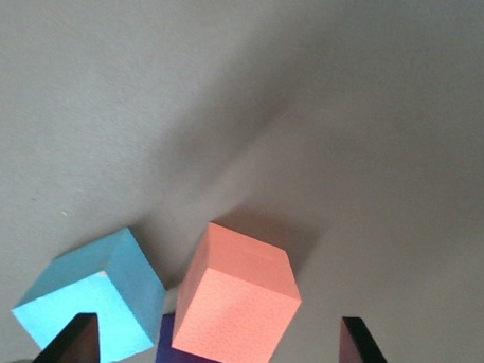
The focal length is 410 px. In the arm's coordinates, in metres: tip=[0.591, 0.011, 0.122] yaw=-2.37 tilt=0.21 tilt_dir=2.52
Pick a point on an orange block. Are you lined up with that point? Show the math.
Orange block: at (234, 296)
Spot straight below the gripper: (223, 220)
Error right in the picture ≈ 0.006 m
Error up in the picture ≈ -0.023 m
Picture right, in the arm's axes = (cos(yaw), sin(yaw)) = (cos(-2.37), sin(-2.37)) = (-0.717, -0.697)
Picture up, in the arm's axes = (-sin(yaw), cos(yaw)) = (0.697, -0.717)
Move = error right · picture right + error up · picture up = 0.006 · (-0.717, -0.697) + (-0.023) · (0.697, -0.717) = (-0.020, 0.012) m
New position = tip + move = (0.591, 0.011) + (-0.020, 0.012) = (0.571, 0.023) m
Length of the move = √((-0.020)² + 0.012²) = 0.023 m
Lined up (within 0.02 m)? 0.023 ≥ 0.02, so no
